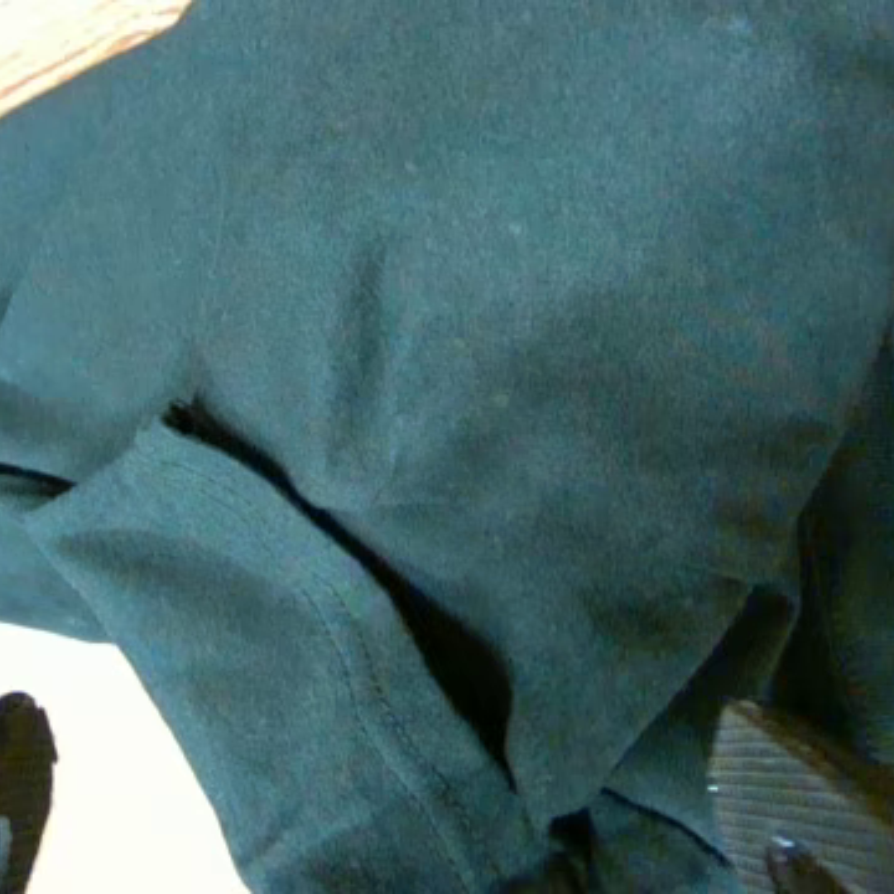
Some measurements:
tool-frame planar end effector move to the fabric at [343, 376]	left: 9mm, up: 14mm
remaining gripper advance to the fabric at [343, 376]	87mm
